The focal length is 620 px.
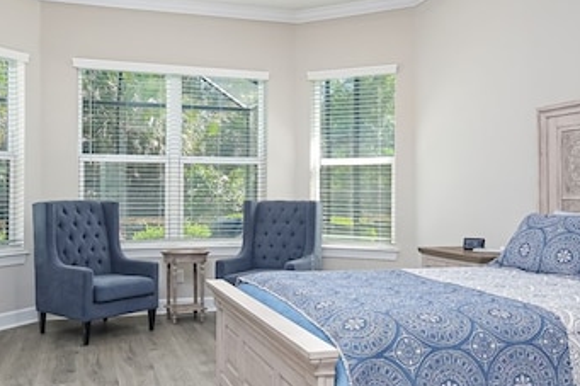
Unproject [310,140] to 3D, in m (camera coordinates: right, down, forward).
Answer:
(0.19, -0.52, 6.03)

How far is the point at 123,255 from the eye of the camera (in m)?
5.19

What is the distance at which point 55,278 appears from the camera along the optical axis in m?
4.64

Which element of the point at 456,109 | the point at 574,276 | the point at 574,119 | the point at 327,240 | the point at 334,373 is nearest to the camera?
the point at 334,373

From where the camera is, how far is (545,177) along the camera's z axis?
4100 mm

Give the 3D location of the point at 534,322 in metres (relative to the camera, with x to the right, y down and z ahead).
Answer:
(0.89, 0.47, 2.29)

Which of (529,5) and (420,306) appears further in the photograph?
(529,5)

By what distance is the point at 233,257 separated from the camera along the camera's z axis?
5.65 m

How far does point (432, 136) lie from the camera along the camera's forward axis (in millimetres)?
5405

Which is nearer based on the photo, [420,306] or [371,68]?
[420,306]

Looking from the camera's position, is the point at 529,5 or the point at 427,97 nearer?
the point at 529,5

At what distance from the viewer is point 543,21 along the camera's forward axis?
4.15 metres

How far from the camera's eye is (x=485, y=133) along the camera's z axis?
15.5 feet

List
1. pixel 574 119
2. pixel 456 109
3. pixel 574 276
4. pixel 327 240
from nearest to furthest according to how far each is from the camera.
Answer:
pixel 574 276 → pixel 574 119 → pixel 456 109 → pixel 327 240

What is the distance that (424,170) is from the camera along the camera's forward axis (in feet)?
18.1

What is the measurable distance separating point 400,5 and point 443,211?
6.36ft

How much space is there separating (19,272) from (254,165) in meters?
2.35

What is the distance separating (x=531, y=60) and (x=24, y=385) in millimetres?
3870

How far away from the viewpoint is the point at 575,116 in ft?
12.7

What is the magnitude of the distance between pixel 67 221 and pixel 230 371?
2.40 metres

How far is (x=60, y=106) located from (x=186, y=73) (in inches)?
46.3

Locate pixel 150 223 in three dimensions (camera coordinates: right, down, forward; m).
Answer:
(-1.32, 0.29, 5.76)

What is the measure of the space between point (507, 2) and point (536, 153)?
1145mm
